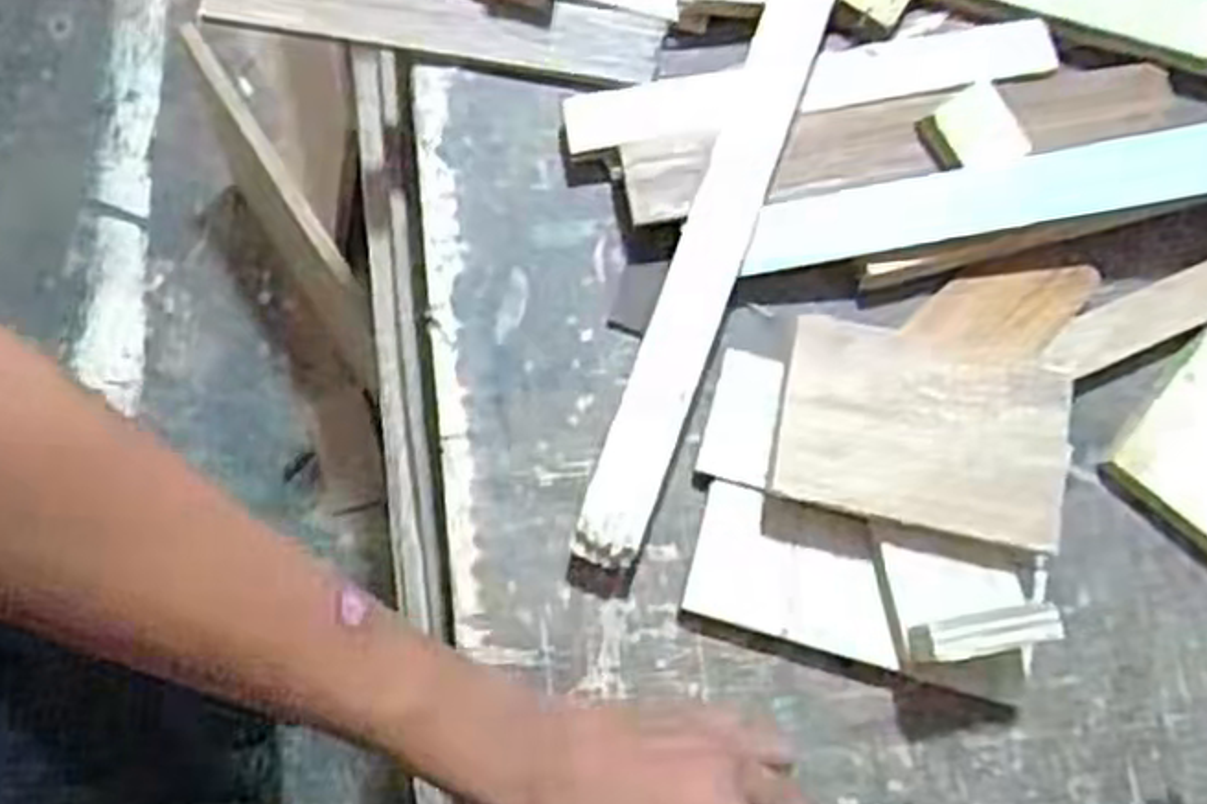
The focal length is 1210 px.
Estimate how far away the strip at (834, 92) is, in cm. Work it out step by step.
Opposite edges: (563, 132), (1052, 42)
Real span: about 24.0 cm
Apparent span = sqrt((1052 - 563)^2 + (132 - 42)^2) = 497 px
Depth = focal length * real span / apparent span = 1210 * 24.0 / 497 = 58.4 cm
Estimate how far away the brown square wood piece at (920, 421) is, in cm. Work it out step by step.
Opposite edges: (781, 399), (1070, 461)
Real span: about 12.8 cm
Apparent span = sqrt((1070 - 781)^2 + (461 - 399)^2) = 296 px
Depth = focal length * real span / apparent span = 1210 * 12.8 / 296 = 52.3 cm
